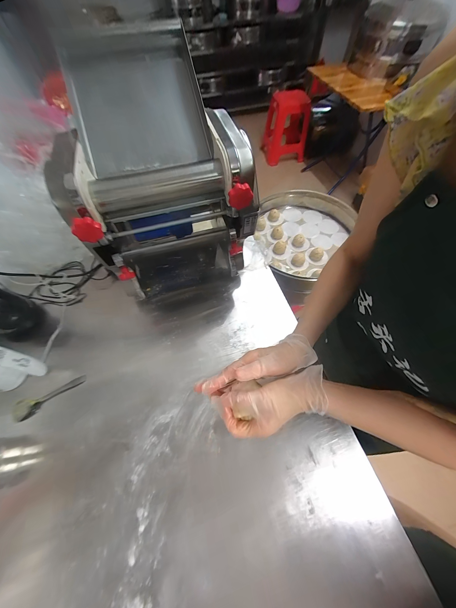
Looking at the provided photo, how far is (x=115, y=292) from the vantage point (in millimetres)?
759

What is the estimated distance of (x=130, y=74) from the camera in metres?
0.48

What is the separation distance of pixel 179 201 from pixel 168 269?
11.82 inches

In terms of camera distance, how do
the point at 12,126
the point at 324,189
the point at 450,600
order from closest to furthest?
the point at 450,600 → the point at 12,126 → the point at 324,189

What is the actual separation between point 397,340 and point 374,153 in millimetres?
2081

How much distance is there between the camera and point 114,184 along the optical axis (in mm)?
405

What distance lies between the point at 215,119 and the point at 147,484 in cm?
73.5

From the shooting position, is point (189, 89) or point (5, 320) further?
point (189, 89)

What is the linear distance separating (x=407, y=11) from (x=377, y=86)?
1.039 feet

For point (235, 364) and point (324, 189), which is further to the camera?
point (324, 189)

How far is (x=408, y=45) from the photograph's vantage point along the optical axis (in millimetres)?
1337

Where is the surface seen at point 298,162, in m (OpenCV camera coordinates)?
(0.696, -1.396, 2.197)

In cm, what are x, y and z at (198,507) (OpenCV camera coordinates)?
(-5.8, 39.5, 43.2)

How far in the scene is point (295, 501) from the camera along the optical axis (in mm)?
433

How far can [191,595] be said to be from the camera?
377 millimetres

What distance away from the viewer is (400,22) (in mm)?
1332

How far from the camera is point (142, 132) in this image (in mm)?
722

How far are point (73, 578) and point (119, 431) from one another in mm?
221

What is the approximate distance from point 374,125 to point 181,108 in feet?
5.53

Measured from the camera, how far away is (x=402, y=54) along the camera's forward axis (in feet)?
4.45

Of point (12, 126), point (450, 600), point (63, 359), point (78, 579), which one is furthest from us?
point (12, 126)

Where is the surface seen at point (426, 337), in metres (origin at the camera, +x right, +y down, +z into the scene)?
(0.220, 0.037, 0.246)
